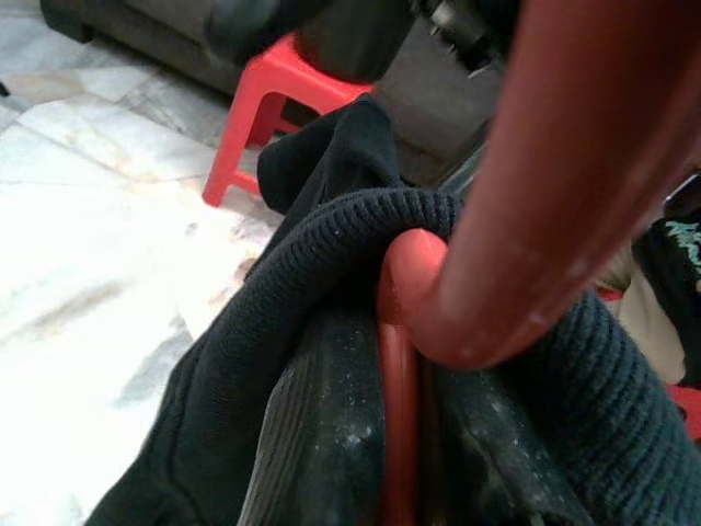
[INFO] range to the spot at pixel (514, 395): 7 centimetres.
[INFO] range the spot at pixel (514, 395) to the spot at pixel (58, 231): 112 centimetres.
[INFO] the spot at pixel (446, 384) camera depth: 7 centimetres.
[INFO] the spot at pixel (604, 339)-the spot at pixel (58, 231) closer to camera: The spot at pixel (604, 339).
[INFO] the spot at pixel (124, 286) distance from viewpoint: 93 centimetres.
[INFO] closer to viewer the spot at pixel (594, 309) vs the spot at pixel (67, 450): The spot at pixel (594, 309).
